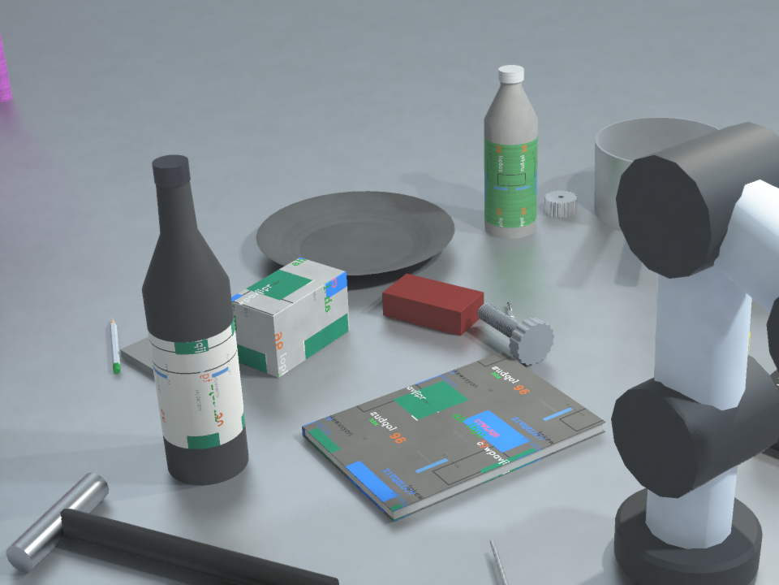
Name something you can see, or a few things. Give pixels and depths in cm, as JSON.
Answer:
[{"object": "plate", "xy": [357, 231], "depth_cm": 163.7}, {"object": "bolt", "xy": [521, 336], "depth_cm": 131.4}]

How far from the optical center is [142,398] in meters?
1.312

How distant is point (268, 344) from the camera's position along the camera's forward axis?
1.325 metres

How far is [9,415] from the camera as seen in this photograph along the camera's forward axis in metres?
1.293

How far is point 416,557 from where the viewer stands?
3.520ft

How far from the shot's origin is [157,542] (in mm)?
1067

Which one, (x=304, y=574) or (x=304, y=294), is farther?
(x=304, y=294)

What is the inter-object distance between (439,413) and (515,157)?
435 mm

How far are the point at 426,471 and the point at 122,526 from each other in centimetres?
27.1

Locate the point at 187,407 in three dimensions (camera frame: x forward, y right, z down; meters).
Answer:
(1.136, -0.178, 0.101)

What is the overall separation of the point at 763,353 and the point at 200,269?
608 millimetres

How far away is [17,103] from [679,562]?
1519 mm

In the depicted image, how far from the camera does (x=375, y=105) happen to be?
6.794 ft

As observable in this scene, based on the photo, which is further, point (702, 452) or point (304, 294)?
point (304, 294)

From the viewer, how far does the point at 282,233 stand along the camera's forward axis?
1620mm

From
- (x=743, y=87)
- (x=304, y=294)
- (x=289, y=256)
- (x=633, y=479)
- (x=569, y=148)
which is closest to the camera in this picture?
(x=633, y=479)

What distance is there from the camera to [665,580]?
100.7 cm

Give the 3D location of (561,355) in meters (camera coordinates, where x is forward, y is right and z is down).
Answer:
(1.354, 0.181, 0.066)
